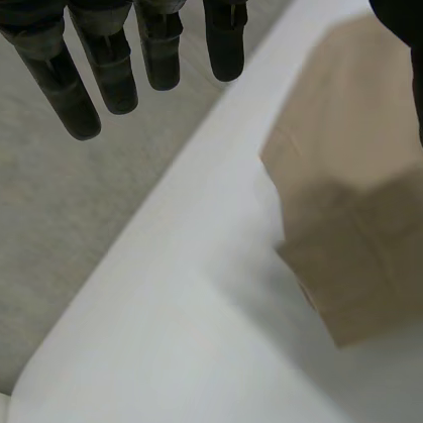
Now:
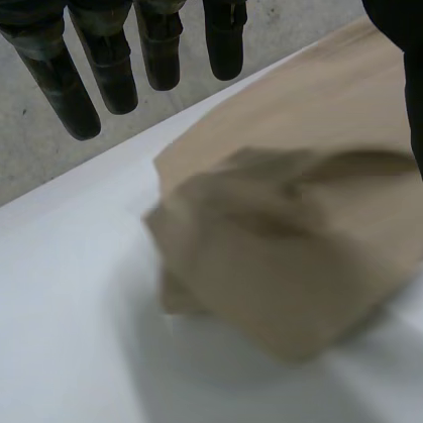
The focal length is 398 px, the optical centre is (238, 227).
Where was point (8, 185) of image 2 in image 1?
[106, 229]
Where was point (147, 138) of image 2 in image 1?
[210, 131]
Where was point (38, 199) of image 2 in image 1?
[140, 230]
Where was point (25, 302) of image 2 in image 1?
[196, 330]
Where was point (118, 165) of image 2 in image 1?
[199, 168]
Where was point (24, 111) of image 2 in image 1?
[91, 155]
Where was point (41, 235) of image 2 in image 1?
[169, 263]
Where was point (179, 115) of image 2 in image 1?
[227, 95]
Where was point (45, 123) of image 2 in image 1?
[113, 158]
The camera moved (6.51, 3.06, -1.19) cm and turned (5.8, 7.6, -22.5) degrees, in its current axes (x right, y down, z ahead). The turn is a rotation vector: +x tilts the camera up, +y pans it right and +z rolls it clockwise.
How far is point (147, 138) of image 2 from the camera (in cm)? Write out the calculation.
In image 1: (210, 131)
Lens distortion: small
Without the rotation = (210, 131) rotated by (-5.8, -7.6, 22.5) degrees = (190, 157)
Disparity in x = 190 - 147 = 43 px
Pixels from centre = 190 - 238 = -48 px
Depth = (focal length * move right - pixels from centre * move ahead) / disparity = (398 * 6.51 - (-48) * (-1.19)) / 43 = (2590.98 - 57.12) / 43 = 2533.86 / 43 = 58.9 cm
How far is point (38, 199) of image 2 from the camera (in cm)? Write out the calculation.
In image 1: (140, 230)
Lens distortion: small
Without the rotation = (140, 230) rotated by (-5.8, -7.6, 22.5) degrees = (82, 220)
Disparity in x = 82 - 38 = 44 px
Pixels from centre = 82 - 238 = -156 px
Depth = (focal length * move right - pixels from centre * move ahead) / disparity = (398 * 6.51 - (-156) * (-1.19)) / 44 = (2590.98 - 185.64) / 44 = 2405.34 / 44 = 54.7 cm
